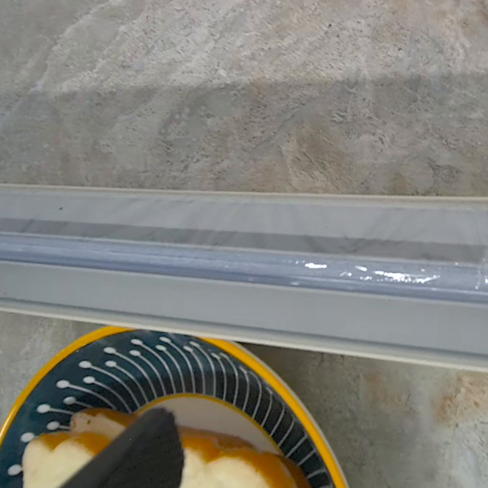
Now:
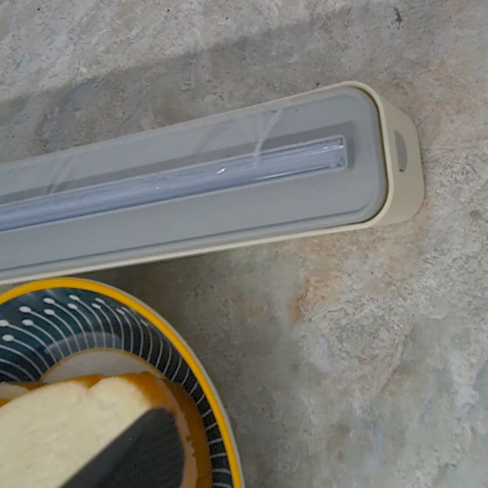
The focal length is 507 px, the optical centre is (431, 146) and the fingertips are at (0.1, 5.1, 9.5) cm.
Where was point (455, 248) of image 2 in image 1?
out of view
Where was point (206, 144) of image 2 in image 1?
[406, 231]
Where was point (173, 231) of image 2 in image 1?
[350, 328]
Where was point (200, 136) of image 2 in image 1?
[399, 219]
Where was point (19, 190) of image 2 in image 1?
[165, 227]
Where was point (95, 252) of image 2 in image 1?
[247, 325]
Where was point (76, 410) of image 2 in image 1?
[190, 484]
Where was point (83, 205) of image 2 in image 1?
[244, 271]
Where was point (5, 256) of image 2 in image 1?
[137, 300]
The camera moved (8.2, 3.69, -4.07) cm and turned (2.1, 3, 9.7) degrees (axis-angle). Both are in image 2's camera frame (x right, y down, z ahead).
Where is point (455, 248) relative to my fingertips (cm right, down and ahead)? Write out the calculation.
In image 1: out of view, so can't triangulate
Depth ≈ 24.5 cm
Right of the camera ≈ 1.2 cm
Down from the camera ≈ 4.6 cm
From the fingertips = (right, down, depth) − fingertips = (1.2, 4.6, 24.5) − (0.1, 5.1, 9.5) = (1.1, -0.5, 15.0) cm
Between the fingers? no
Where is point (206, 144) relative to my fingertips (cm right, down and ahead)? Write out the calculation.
In image 1: (406, 231)
Lens distortion: small
With the camera's turn undone = (406, 231) rotated by (-2.1, -3, -9.7) degrees = (396, 256)
Parallax in x = 396 − 206 = 190 px
Pixels from centre = 396 − 431 = -35 px
Depth = (focal length × move right − pixels from centre × move ahead) / parallax = (507 × 8.2 − (-35) × (-4.07)) / 190 = (4157.4 − 142.45) / 190 = 4014.95 / 190 = 21.1 cm
Right of the camera = (x − centre x) × depth / focal length = (206 − 431) × 21.1 / 507 = -9.4 cm
Down from the camera = (y − centre y) × depth / focal length = (144 − 146) × 21.1 / 507 = -0.1 cm
From the fingertips = (right, down, depth) − fingertips = (-9.4, -0.1, 21.1) − (0.1, 5.1, 9.5) = (-9.5, -5.2, 11.6) cm
Between the fingers? no
